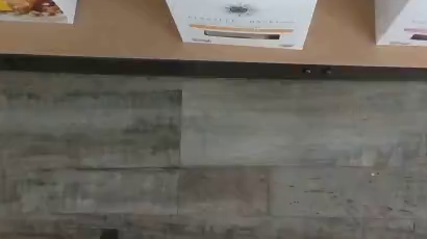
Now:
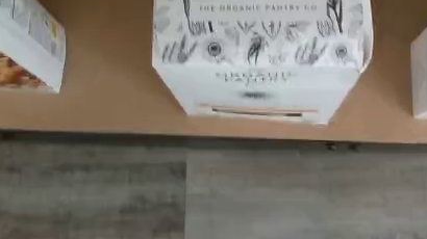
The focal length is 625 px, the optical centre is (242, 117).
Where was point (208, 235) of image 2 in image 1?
[201, 151]
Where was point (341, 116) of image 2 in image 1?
[313, 42]
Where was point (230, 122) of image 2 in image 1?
[219, 47]
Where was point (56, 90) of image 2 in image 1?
[70, 22]
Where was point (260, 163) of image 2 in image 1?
[246, 91]
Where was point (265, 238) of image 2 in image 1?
[250, 154]
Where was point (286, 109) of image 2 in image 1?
[266, 29]
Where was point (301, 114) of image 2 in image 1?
[279, 36]
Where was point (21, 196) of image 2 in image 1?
[38, 119]
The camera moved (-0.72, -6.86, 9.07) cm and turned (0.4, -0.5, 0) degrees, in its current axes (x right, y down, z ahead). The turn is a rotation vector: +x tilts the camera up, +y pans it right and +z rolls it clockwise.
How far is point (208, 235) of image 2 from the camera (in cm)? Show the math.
In image 1: (201, 151)
Lens distortion: small
Corrected for the turn = (201, 151) rotated by (-0.4, 0.5, 0) degrees = (206, 155)
Parallax in y = 155 - 235 = -80 px
Pixels from centre = 155 - 117 = 38 px
Depth = (focal length · move down - pixels from centre · move ahead) / parallax = (625 · (-6.86) - 38 · 9.07) / (-80) = (-4287.5 - 344.66) / (-80) = -4632.16 / (-80) = 57.9 cm
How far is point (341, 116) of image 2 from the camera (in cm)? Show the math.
In image 1: (313, 42)
Lens distortion: small
Corrected for the turn = (313, 42) rotated by (-0.4, 0.5, 0) degrees = (318, 46)
Parallax in y = 46 - 116 = -70 px
Pixels from centre = 46 - 117 = -71 px
Depth = (focal length · move down - pixels from centre · move ahead) / parallax = (625 · (-6.86) - (-71) · 9.07) / (-70) = (-4287.5 - (-643.97)) / (-70) = -3643.53 / (-70) = 52.1 cm
